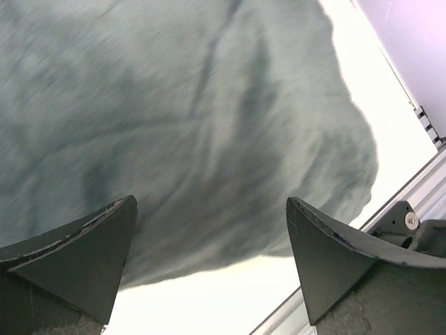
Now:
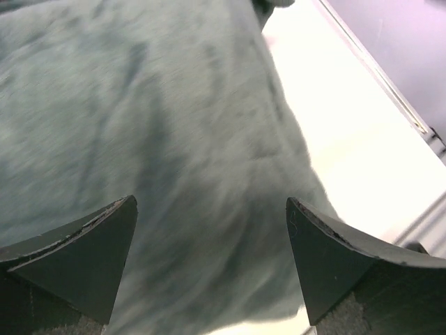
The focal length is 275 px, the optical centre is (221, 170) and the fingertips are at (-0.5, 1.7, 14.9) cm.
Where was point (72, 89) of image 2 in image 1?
[182, 11]
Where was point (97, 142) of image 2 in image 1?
[209, 61]
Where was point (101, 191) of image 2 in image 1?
[212, 104]
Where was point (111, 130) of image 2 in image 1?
[221, 52]
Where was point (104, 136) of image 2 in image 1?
[215, 57]
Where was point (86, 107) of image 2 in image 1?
[197, 29]
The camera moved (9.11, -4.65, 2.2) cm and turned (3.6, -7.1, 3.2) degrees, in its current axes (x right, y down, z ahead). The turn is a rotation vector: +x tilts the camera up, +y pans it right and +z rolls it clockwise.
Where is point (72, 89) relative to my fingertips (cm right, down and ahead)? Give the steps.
In image 1: (182, 11)
Lens distortion: small
With the camera's turn undone = (182, 11) rotated by (-3.6, 7.1, -3.2) degrees = (209, 36)
Shift in x = 209 − 72 = 137 px
Pixels from centre = 209 − 221 = -12 px
Depth = (focal length × move right − pixels from centre × move ahead) ÷ shift = (275 × 9.11 − (-12) × 2.2) ÷ 137 = (2505.25 − (-26.4)) ÷ 137 = 2531.65 ÷ 137 = 18.5 cm
Right of the camera ≈ -10.2 cm
Down from the camera ≈ -5.5 cm
From the fingertips = (right, down, depth) − fingertips = (-10.2, -5.5, 18.5) − (-0.5, 1.7, 14.9) = (-9.7, -7.2, 3.6) cm
Is that point where the fingertips would close? no
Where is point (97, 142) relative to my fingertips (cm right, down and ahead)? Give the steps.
In image 1: (209, 61)
Lens distortion: small
With the camera's turn undone = (209, 61) rotated by (-3.6, 7.1, -3.2) degrees = (238, 80)
Shift in x = 238 − 97 = 141 px
Pixels from centre = 238 − 221 = 17 px
Depth = (focal length × move right − pixels from centre × move ahead) ÷ shift = (275 × 9.11 − 17 × 2.2) ÷ 141 = (2505.25 − 37.4) ÷ 141 = 2467.85 ÷ 141 = 17.5 cm
Right of the camera = (x − centre x) × depth ÷ focal length = (97 − 221) × 17.5 ÷ 275 = -7.9 cm
Down from the camera = (y − centre y) × depth ÷ focal length = (142 − 170) × 17.5 ÷ 275 = -1.8 cm
From the fingertips = (right, down, depth) − fingertips = (-7.9, -1.8, 17.5) − (-0.5, 1.7, 14.9) = (-7.4, -3.5, 2.6) cm
Is that point where the fingertips would close? no
